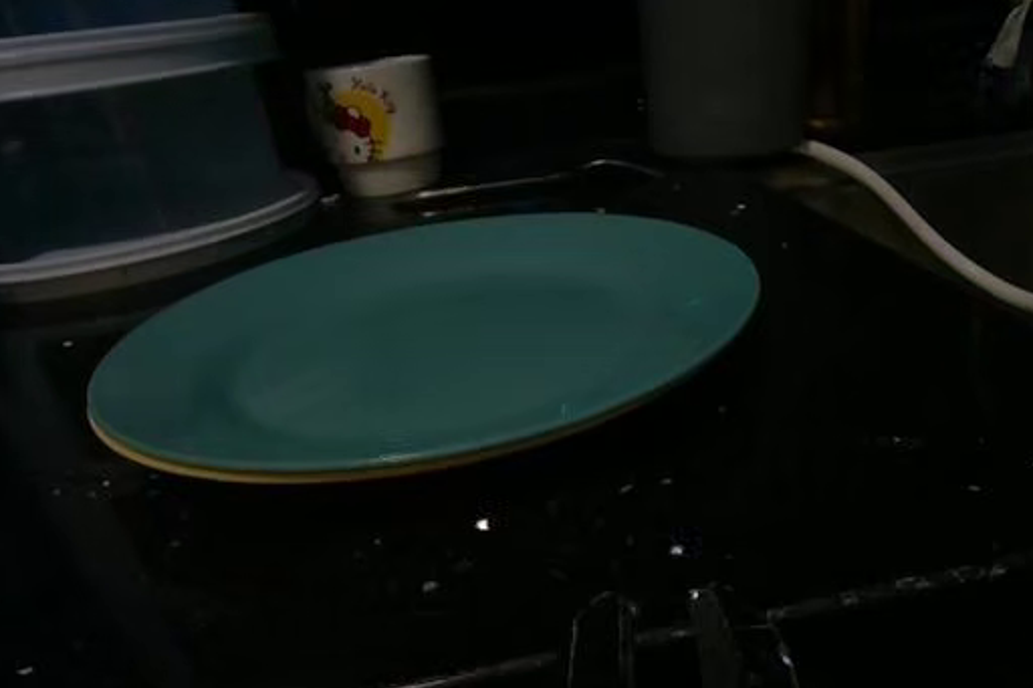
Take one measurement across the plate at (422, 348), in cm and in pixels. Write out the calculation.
True size ≈ 20.8 cm
Endpoints: (87, 413), (758, 284)
Size in the image = sqrt((758 - 87)^2 + (413 - 284)^2) = 683 px
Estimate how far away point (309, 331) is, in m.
0.321
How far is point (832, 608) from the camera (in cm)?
16.9
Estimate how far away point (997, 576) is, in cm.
17.3
